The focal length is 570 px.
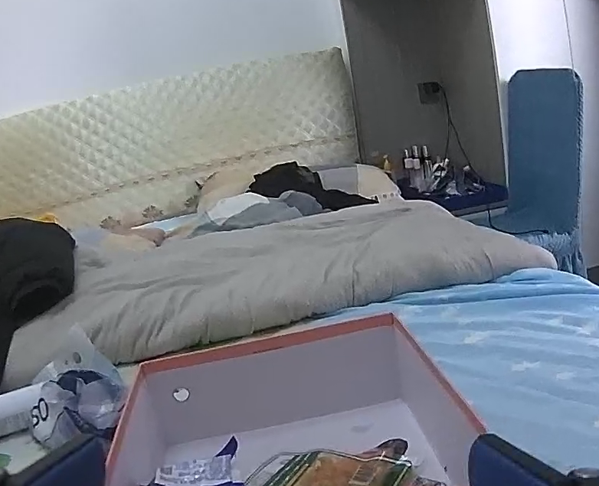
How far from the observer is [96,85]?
204.7cm

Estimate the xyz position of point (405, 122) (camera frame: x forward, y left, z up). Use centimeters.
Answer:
(225.0, -42.8, 49.6)

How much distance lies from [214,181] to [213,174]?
66 millimetres

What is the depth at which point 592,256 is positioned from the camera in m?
2.138

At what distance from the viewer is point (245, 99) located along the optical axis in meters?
2.106

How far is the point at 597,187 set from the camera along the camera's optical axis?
206.2cm

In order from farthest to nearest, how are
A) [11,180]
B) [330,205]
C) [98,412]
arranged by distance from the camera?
[11,180] > [330,205] > [98,412]

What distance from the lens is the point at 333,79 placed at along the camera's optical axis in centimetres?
216.4

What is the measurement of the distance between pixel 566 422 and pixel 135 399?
0.466m

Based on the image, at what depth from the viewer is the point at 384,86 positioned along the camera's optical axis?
2207 millimetres

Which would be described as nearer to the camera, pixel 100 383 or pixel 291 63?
pixel 100 383

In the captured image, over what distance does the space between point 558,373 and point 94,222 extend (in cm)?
179.4

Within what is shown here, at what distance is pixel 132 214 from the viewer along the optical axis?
6.813 feet

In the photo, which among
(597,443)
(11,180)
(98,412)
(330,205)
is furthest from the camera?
(11,180)

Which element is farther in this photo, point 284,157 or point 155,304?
point 284,157

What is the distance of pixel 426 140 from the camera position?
2278mm

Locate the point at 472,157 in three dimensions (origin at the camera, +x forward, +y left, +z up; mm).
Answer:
(2119, -668, 341)

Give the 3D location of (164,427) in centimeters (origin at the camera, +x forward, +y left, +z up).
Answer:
(63.9, 16.2, -21.8)

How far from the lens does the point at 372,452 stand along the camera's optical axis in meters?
0.479

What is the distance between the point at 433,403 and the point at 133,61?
6.311 feet

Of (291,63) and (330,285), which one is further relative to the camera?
(291,63)

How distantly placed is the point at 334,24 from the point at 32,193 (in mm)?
1348

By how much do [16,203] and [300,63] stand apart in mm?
1210
